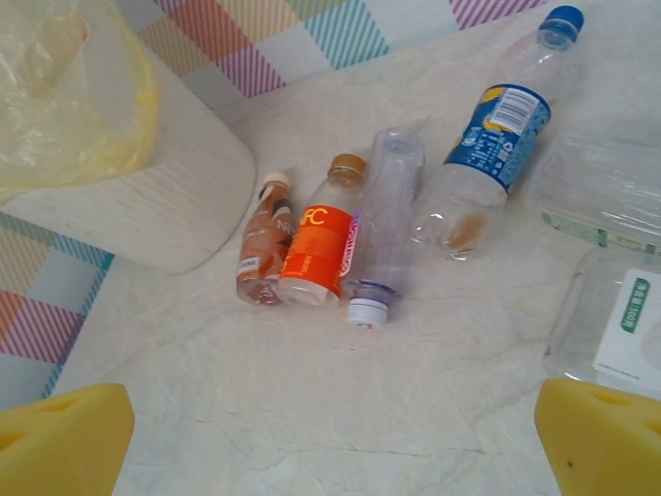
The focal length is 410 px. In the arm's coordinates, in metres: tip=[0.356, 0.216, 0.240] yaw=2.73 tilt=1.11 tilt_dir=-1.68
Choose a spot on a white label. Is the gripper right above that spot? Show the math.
White label: at (630, 348)
Going straight down, the gripper lands at: (518, 466)
Offset right in the image ≈ 0.076 m
Offset up in the image ≈ 0.048 m
Image right, in the arm's axes = (cos(yaw), sin(yaw)) = (cos(2.73), sin(2.73)) = (-0.916, 0.400)
Image up, in the arm's axes = (-sin(yaw), cos(yaw)) = (-0.400, -0.916)
Move = offset right · image right + offset up · image up = 0.076 · (-0.916, 0.400) + 0.048 · (-0.400, -0.916) = (-0.089, -0.014) m
New position = tip + move = (0.356, 0.216) + (-0.089, -0.014) = (0.267, 0.202) m
Distance to move = √((-0.089)² + (-0.014)²) = 0.090 m
Lined up (within 0.02 m)? 0.090 ≥ 0.02, so no
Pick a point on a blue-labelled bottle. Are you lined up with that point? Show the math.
Blue-labelled bottle: at (465, 193)
Going straight down, the gripper lands at: (518, 466)
Offset right in the image ≈ 0.016 m (measured in the arm's xy plane; from this camera angle, the point appears left of the landing spot)
Offset up in the image ≈ 0.176 m
Image right, in the arm's axes = (cos(yaw), sin(yaw)) = (cos(2.73), sin(2.73)) = (-0.916, 0.400)
Image up, in the arm's axes = (-sin(yaw), cos(yaw)) = (-0.400, -0.916)
Move = offset right · image right + offset up · image up = 0.016 · (-0.916, 0.400) + 0.176 · (-0.400, -0.916) = (-0.085, -0.155) m
New position = tip + move = (0.356, 0.216) + (-0.085, -0.155) = (0.271, 0.061) m
Distance to move = √((-0.085)² + (-0.155)²) = 0.177 m
Lined up (within 0.02 m)? 0.177 ≥ 0.02, so no
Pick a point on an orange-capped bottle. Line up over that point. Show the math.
Orange-capped bottle: at (308, 281)
Going straight down, the gripper lands at: (518, 466)
Offset right in the image ≈ -0.122 m
Offset up in the image ≈ 0.141 m
Image right, in the arm's axes = (cos(yaw), sin(yaw)) = (cos(2.73), sin(2.73)) = (-0.916, 0.400)
Image up, in the arm's axes = (-sin(yaw), cos(yaw)) = (-0.400, -0.916)
Move = offset right · image right + offset up · image up = -0.122 · (-0.916, 0.400) + 0.141 · (-0.400, -0.916) = (0.055, -0.178) m
New position = tip + move = (0.356, 0.216) + (0.055, -0.178) = (0.411, 0.038) m
Distance to move = √(0.055² + (-0.178)²) = 0.186 m
Lined up to begin with (within 0.02 m)? 0.186 ≥ 0.02, so no
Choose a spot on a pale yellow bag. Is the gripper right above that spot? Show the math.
Pale yellow bag: at (79, 88)
Going straight down, the gripper lands at: (518, 466)
Offset right in the image ≈ -0.239 m
Offset up in the image ≈ 0.280 m
Image right, in the arm's axes = (cos(yaw), sin(yaw)) = (cos(2.73), sin(2.73)) = (-0.916, 0.400)
Image up, in the arm's axes = (-sin(yaw), cos(yaw)) = (-0.400, -0.916)
Move = offset right · image right + offset up · image up = -0.239 · (-0.916, 0.400) + 0.280 · (-0.400, -0.916) = (0.107, -0.352) m
New position = tip + move = (0.356, 0.216) + (0.107, -0.352) = (0.463, -0.136) m
Distance to move = √(0.107² + (-0.352)²) = 0.368 m
Lined up (within 0.02 m)? 0.368 ≥ 0.02, so no
